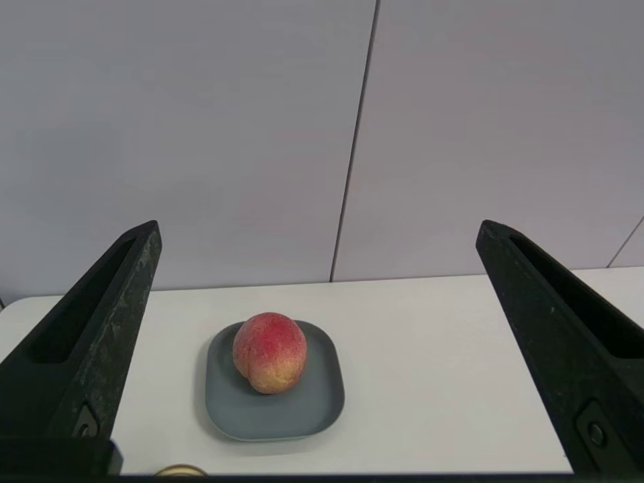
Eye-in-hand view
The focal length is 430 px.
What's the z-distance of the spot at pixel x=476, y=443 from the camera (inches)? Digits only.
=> 16.3
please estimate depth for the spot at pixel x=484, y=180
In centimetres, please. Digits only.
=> 48.9
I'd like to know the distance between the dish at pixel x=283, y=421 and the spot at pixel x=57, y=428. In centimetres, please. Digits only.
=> 37.1
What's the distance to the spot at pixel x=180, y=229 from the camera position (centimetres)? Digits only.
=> 46.5
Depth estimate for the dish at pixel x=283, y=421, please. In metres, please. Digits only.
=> 0.404
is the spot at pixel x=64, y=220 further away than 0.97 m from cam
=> no
